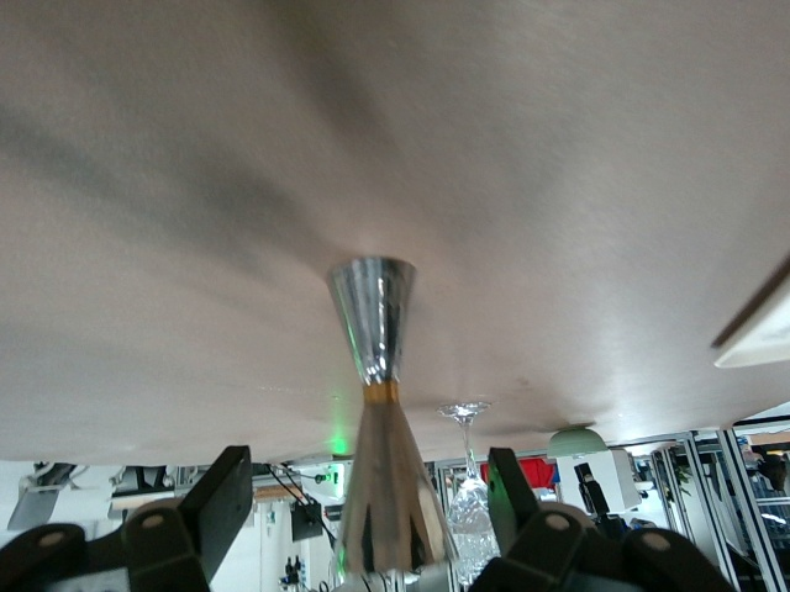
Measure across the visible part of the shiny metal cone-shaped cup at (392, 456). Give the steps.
Physical span ≈ 11.2 cm
Opposite edges: (388, 259), (395, 568)
Span in the image = √((395 - 388)² + (568 - 259)²) = 309 px
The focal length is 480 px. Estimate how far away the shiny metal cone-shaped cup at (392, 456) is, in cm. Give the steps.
Depth = focal length × physical span / span in the image = 480 × 11.2 / 309 = 17.4 cm
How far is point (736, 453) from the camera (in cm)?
148.0
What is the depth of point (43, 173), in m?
0.126
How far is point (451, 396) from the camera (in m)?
0.518
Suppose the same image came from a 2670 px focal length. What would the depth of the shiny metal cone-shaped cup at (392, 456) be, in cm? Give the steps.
Depth = focal length × physical span / span in the image = 2670 × 11.2 / 309 = 96.8 cm
